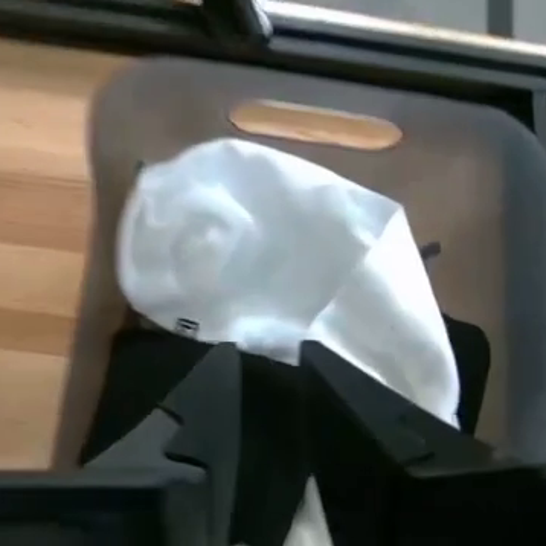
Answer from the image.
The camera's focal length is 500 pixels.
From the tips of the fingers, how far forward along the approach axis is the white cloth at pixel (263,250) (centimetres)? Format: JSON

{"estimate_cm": 7.3}

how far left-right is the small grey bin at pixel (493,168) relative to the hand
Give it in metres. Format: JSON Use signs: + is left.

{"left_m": -0.105}

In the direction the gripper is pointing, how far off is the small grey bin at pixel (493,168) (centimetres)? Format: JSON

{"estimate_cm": 12.2}

